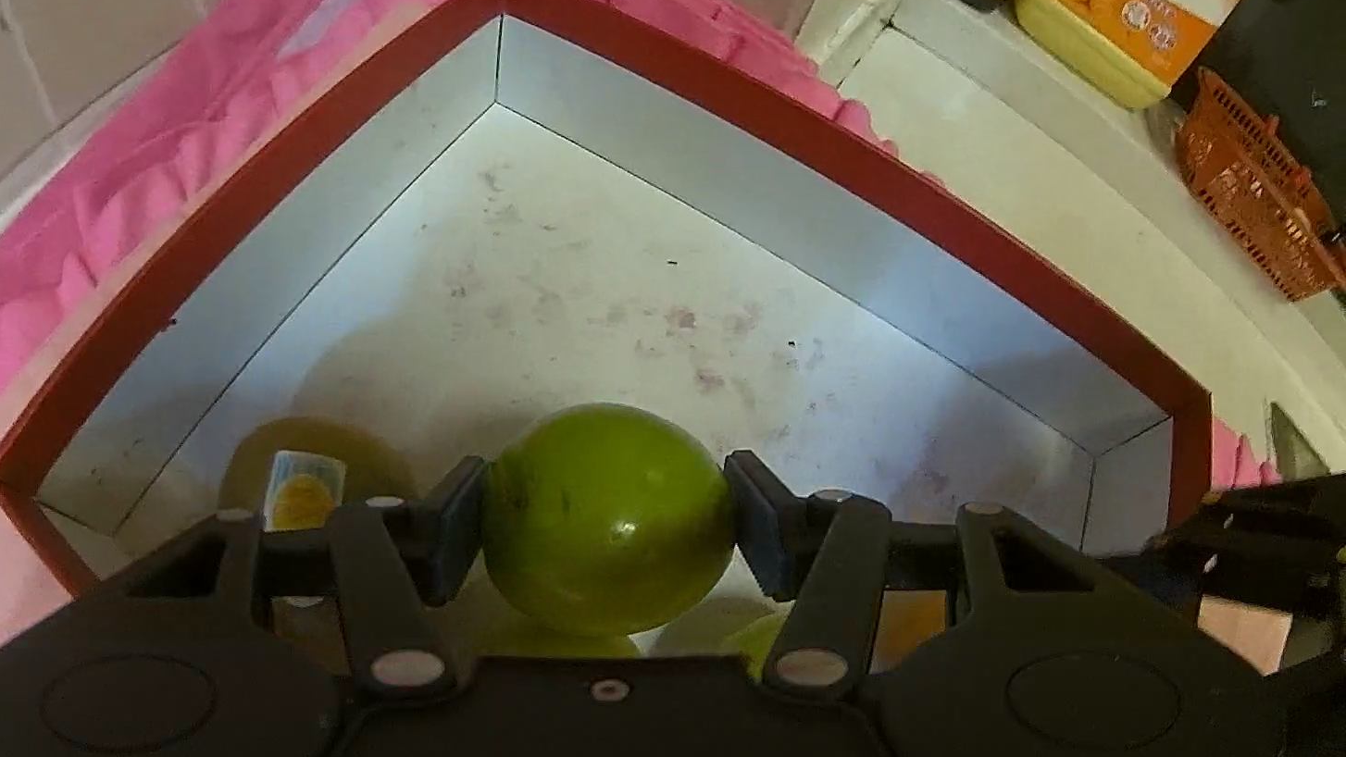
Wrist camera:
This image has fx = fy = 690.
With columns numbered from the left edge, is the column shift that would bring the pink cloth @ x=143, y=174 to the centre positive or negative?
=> positive
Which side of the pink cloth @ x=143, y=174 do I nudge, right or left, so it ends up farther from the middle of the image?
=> right
